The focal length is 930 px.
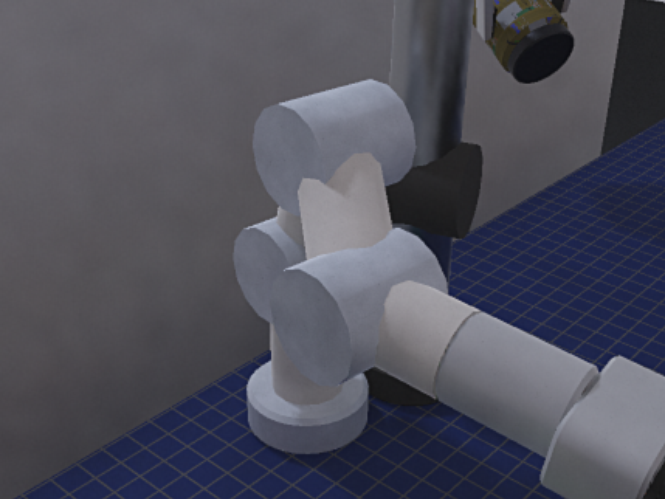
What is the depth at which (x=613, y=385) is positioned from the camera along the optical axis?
0.490 m

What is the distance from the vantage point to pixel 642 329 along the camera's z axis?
2.885 feet

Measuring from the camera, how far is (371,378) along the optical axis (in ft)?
2.536

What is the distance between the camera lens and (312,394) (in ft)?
2.340

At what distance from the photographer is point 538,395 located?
48.2 centimetres

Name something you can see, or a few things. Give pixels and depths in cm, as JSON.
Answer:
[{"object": "jar", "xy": [527, 28], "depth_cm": 95.2}]

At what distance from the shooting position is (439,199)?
0.685 meters

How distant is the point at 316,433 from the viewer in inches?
27.77

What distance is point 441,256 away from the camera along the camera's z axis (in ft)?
2.400
